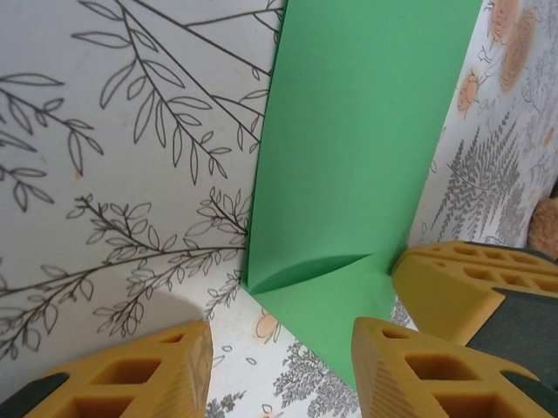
**Hey, is the brown plush teddy bear within 10 inches of your fingertips right now?**
No

**whats the distance to the green paper at 367,70 from the gripper fingers
Measure in inches. Say it as you would aloud.**
Three inches

